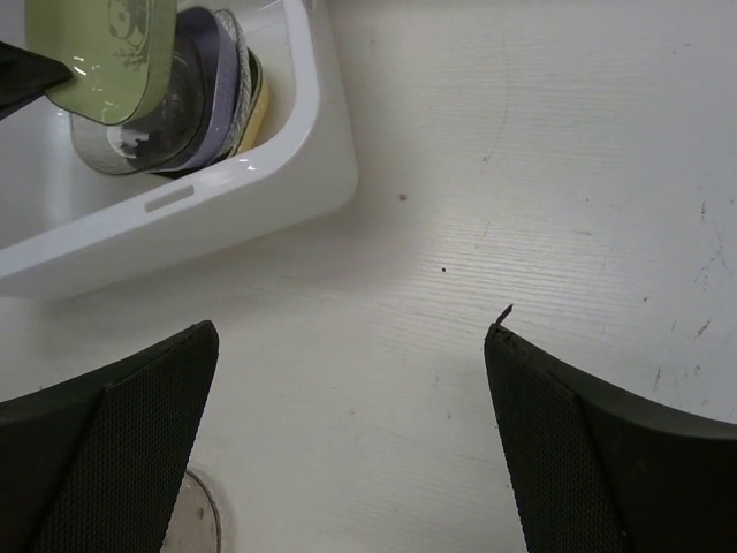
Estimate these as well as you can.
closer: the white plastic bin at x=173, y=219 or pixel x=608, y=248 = the white plastic bin at x=173, y=219
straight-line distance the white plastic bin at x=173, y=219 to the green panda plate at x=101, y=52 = 19cm
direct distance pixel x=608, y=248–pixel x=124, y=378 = 32cm
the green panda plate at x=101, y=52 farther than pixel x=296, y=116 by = 11cm
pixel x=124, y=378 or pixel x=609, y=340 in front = pixel x=124, y=378
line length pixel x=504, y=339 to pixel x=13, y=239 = 54cm
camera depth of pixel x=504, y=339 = 13cm
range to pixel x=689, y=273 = 30cm
